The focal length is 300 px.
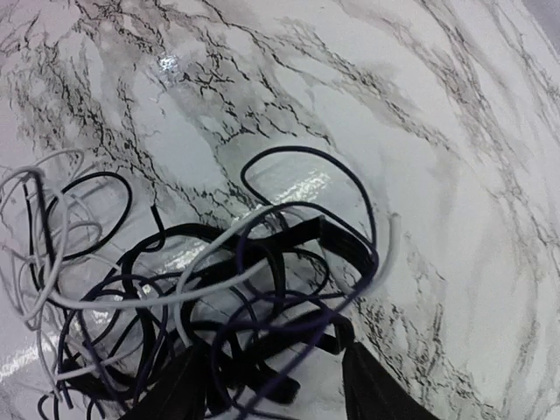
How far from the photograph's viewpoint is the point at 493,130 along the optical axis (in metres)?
0.163

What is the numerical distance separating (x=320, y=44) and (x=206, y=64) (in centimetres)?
6.4

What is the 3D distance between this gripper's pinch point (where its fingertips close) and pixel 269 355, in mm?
26

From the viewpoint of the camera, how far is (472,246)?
5.82 inches

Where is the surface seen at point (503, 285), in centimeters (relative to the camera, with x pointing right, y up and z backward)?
(14.6, -4.9, -14.9)

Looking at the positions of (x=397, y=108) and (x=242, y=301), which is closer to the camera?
(x=242, y=301)

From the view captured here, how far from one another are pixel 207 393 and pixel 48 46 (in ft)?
0.660

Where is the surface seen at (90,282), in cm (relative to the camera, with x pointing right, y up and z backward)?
(-8.3, -3.4, -11.8)

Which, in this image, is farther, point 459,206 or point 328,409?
point 459,206

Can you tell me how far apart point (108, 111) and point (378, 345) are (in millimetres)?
176

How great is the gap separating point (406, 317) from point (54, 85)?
8.84 inches

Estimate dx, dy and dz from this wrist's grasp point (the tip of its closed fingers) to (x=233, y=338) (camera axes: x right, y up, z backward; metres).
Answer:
(-0.018, -0.004, -0.027)

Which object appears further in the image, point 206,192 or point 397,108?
point 397,108

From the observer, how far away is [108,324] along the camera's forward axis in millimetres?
117

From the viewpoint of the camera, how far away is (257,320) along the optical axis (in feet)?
0.414

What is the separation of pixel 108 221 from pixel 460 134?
7.84 inches

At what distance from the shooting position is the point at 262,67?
14.3 centimetres

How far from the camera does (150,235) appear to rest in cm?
12.5

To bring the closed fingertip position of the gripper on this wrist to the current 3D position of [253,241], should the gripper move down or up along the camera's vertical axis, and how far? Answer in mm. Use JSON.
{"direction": "up", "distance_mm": 38}

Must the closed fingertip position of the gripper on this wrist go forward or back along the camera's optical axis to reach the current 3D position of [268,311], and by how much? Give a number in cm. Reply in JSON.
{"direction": "forward", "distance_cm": 3.4}

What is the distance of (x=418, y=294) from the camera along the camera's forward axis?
0.139m

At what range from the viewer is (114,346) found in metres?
0.115

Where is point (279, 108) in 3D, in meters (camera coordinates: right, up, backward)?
(0.003, 0.048, -0.141)

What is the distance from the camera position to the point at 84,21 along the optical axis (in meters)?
0.133

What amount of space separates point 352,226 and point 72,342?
0.146 metres
